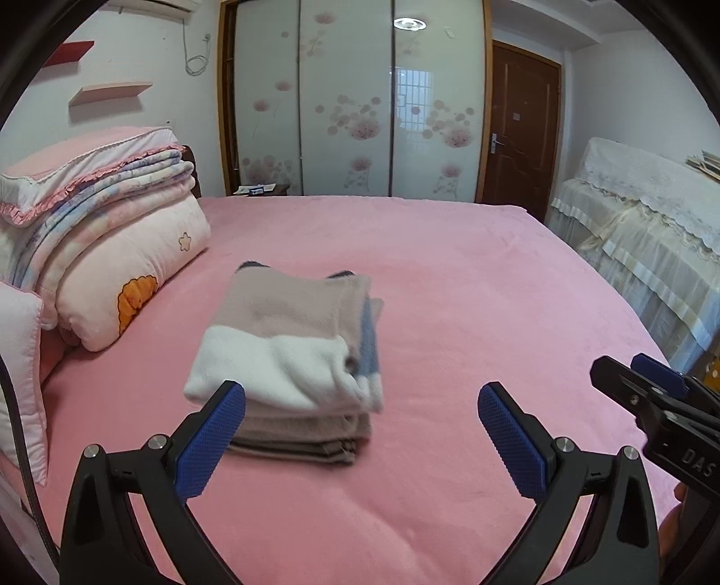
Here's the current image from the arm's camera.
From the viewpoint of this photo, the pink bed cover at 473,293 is 25.9 in away.
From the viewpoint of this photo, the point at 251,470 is 12.2 in away.
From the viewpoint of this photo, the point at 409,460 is 13.0 in away.
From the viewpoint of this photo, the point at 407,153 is 72.5 in away.
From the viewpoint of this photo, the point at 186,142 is 54.5 in away.
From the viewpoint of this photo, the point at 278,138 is 72.5 in away.
